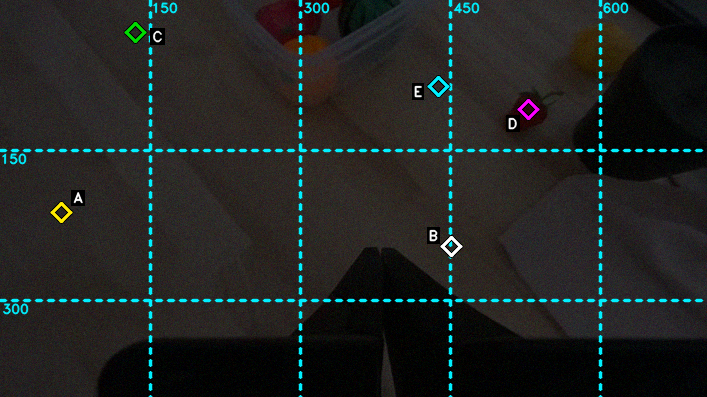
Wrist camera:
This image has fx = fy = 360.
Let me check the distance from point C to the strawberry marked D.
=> 384 mm.
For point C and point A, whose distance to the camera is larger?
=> Point C.
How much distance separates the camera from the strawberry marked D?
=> 335 mm.
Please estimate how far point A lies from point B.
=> 313 mm.
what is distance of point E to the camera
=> 362 mm.
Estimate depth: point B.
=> 302 mm.
